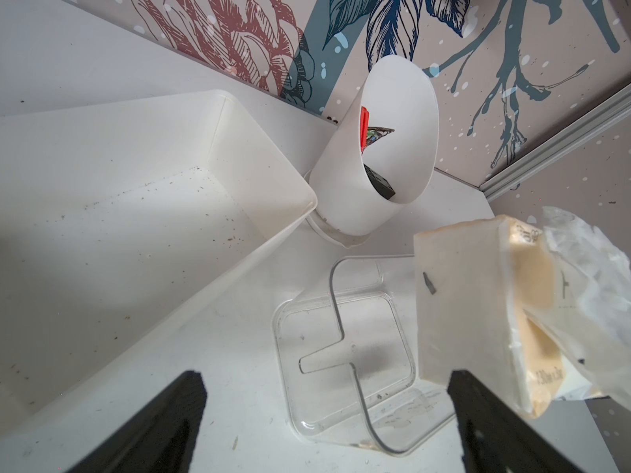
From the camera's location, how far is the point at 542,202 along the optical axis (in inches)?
26.08

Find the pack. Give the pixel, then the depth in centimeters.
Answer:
(466, 307), 13.6 centimeters

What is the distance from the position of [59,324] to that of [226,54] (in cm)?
39.2

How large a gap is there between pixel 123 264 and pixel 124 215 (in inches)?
1.70

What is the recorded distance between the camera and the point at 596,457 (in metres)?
0.43

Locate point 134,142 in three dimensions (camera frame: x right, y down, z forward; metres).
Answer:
(-0.139, -0.068, 0.211)

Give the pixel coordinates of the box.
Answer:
[348, 360]

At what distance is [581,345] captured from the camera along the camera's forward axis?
0.11m

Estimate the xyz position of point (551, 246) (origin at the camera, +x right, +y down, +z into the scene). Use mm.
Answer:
(116, 5, 125)

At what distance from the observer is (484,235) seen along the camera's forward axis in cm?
13.2

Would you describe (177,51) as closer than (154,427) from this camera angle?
No

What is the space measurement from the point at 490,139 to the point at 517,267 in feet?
2.27

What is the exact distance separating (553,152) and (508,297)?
770 mm

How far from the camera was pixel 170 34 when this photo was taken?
38.2cm

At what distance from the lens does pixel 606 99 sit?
58.0 cm

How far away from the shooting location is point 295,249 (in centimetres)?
31.5

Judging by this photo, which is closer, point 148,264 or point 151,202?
point 148,264

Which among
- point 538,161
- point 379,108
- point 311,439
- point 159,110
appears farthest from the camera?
point 538,161

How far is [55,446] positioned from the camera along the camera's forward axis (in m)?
0.17
